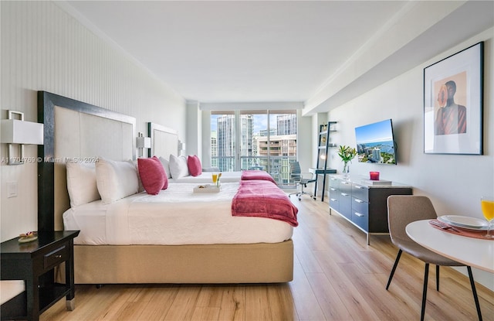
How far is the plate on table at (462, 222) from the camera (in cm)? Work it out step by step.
Endpoints: (437, 217), (487, 226)
True span ≈ 32.9 cm
Span in pixels = √((487 − 437)² + (226 − 217)²) = 51 px
Focal length ≈ 240 px
Depth = focal length × true span / span in pixels = 240 × 32.9 / 51 = 154.8 cm
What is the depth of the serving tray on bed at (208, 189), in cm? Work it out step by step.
Endpoints: (193, 188), (220, 188)
True span ≈ 32.5 cm
Span in pixels = 220 − 193 = 27 px
Depth = focal length × true span / span in pixels = 240 × 32.5 / 27 = 288.9 cm
